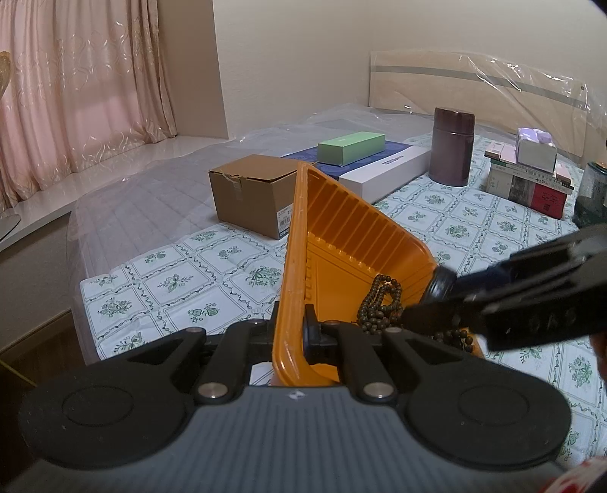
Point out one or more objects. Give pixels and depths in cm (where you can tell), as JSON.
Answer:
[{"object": "dark brown canister", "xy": [453, 146], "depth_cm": 58.5}, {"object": "bed", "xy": [182, 265], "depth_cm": 40.4}, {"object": "black strap", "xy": [442, 283]}, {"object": "flat blue-and-white box", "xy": [383, 175], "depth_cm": 55.2}, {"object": "orange tray", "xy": [341, 224], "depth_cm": 33.4}, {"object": "brown cardboard box", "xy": [249, 197], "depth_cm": 45.1}]

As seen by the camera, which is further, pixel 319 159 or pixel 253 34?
pixel 253 34

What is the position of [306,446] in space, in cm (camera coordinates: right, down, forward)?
(0.1, 3.8, 4.4)

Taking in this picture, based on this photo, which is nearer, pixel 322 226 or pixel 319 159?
pixel 322 226

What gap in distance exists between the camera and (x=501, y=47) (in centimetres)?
105.6

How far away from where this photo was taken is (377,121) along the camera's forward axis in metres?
1.339

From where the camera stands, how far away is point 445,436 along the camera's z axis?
4.1 cm

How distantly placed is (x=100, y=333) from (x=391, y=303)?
35.2cm

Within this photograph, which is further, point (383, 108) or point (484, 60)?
point (383, 108)

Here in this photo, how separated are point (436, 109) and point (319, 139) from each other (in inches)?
20.60

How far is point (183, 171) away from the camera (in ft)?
2.748

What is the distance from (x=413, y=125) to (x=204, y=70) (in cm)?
108.5

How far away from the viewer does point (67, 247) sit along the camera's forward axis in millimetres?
503

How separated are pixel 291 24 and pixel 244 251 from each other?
1405 mm

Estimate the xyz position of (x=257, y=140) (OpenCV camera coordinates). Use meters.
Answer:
(-0.183, -0.427, 1.081)

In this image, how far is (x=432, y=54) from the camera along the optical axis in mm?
1395

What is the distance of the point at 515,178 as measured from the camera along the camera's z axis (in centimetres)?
51.6

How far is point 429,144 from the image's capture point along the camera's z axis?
0.938 m
